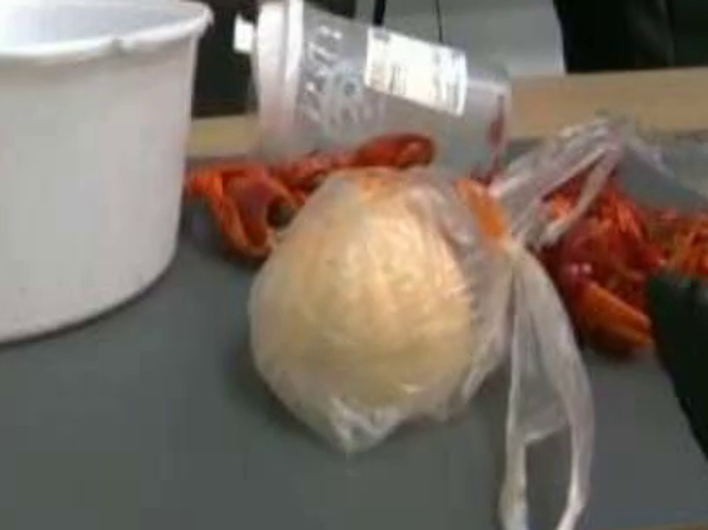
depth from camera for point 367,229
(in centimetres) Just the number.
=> 29.6
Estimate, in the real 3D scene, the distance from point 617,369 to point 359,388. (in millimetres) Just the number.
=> 123
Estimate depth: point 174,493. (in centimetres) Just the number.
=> 26.7
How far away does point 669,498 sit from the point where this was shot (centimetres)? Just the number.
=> 28.8
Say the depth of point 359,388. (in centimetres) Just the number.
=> 28.9
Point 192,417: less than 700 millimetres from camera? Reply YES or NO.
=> YES.
